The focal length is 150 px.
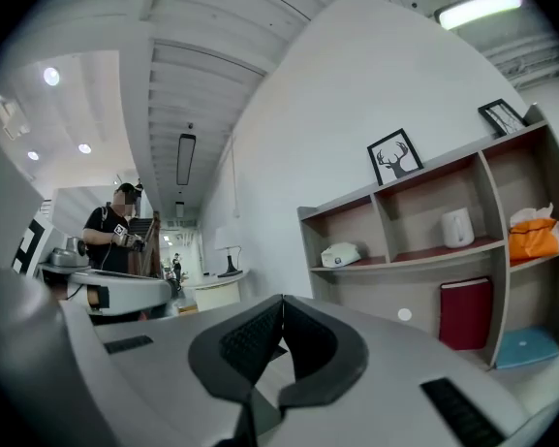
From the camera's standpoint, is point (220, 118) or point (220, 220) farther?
point (220, 220)

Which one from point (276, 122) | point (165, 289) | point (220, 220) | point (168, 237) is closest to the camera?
point (165, 289)

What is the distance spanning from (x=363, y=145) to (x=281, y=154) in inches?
22.00

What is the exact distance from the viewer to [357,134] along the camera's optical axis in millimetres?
508

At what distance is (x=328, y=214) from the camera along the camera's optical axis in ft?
1.966

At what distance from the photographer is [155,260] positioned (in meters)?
2.942

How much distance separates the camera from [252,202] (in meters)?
1.259

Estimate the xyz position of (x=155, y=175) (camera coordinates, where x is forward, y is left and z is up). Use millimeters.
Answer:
(2306, 2388, 913)

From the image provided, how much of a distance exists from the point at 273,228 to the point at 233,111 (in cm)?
165.4

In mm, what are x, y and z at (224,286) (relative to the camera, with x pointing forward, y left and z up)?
(855, 350, -394)

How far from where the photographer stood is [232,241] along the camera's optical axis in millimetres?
1142

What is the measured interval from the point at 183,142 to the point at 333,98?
165.0 cm

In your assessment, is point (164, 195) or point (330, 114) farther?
point (164, 195)

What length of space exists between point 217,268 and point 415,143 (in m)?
2.781

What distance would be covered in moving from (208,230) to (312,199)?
2766mm

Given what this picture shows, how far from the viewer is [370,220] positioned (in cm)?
49.2

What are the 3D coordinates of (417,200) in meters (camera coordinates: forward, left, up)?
(0.353, -0.435, 0.077)

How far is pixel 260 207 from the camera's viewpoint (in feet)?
3.775

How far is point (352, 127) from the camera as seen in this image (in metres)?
0.525

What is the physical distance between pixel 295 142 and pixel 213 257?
2541mm

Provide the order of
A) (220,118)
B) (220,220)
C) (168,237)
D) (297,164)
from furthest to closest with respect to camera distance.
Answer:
(168,237) > (220,220) > (220,118) > (297,164)

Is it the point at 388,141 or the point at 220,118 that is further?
the point at 220,118

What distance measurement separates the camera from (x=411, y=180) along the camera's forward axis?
30.0 cm
